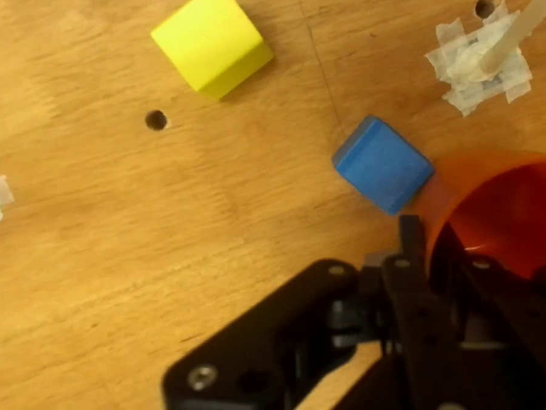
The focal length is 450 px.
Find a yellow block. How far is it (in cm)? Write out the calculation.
Position in the image: (209, 38)
Edges: (184, 6), (242, 80)
Size in pixels = √((242 − 184)² + (80 − 6)²) = 94 px
Actual size ≈ 3.7 cm
Distance from the camera = focal length × actual size / size in pixels = 450 × 3.7 / 94 = 17.7 cm
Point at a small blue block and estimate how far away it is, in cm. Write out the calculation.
Position in the image: (379, 163)
Edges: (359, 191), (404, 139)
Size in pixels = √((404 − 359)² + (191 − 139)²) = 69 px
Actual size ≈ 2.8 cm
Distance from the camera = focal length × actual size / size in pixels = 450 × 2.8 / 69 = 18.3 cm
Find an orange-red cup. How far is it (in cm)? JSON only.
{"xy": [539, 209], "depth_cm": 21.1}
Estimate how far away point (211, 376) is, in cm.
8.5
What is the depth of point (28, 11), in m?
0.192
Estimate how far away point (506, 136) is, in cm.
21.9
